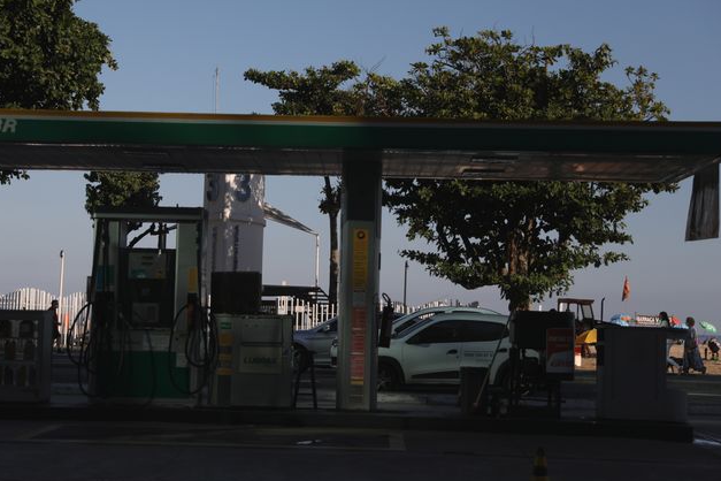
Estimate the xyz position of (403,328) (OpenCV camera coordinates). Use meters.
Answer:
(0.90, 1.86, 24.71)

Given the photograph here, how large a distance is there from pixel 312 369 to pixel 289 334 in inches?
26.2

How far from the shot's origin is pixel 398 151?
14.8m

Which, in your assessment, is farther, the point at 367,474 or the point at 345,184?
the point at 345,184

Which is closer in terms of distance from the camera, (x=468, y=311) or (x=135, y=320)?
(x=135, y=320)

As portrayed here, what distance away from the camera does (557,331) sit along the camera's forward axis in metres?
14.9

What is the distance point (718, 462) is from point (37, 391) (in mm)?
8373

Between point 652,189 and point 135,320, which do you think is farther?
point 652,189

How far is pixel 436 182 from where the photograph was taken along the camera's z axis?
3479cm

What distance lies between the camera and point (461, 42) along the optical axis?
124 ft

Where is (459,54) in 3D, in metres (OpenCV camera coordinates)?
(3.20, -6.01, 37.72)

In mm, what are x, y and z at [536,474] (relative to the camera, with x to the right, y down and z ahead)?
(1464, 1948, 9759)

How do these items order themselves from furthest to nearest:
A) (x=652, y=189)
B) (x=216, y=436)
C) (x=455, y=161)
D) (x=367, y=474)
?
1. (x=652, y=189)
2. (x=455, y=161)
3. (x=216, y=436)
4. (x=367, y=474)

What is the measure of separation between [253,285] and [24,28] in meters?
19.2

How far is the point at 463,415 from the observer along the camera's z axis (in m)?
15.3

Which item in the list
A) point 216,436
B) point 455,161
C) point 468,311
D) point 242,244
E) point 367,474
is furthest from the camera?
point 242,244

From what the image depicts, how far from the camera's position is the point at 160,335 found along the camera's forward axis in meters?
15.3

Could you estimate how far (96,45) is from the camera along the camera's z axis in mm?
34983

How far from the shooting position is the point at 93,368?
601 inches

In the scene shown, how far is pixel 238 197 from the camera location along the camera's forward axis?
2761 cm

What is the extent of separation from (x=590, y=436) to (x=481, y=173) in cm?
427

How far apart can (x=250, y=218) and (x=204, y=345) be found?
42.4ft

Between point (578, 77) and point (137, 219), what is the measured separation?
2332cm
